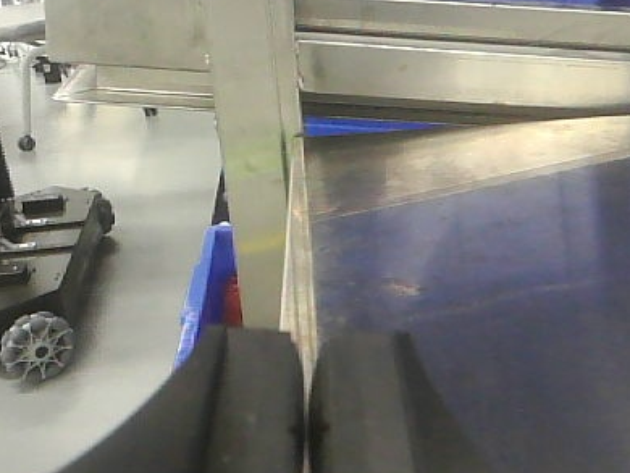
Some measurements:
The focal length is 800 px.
Checking: how far is point (128,462) from my camera right now? -> 7.9 cm
Out of point (438,29) and point (83,207), which is closer in? -> point (438,29)
If I'm looking through this camera, how far away is point (267,162)? -> 61.6 cm
Can you tell me which is farther away, point (168,92) or point (314,435)? -> point (168,92)
Could you tell me how far apart point (168,92) and point (267,162) really are? -> 9.8 cm
Compute the depth of point (614,46) in camera coordinates. -> 63.9 cm
Could you work out the distance between point (438,29) and point (314,435)? -> 57.4 cm
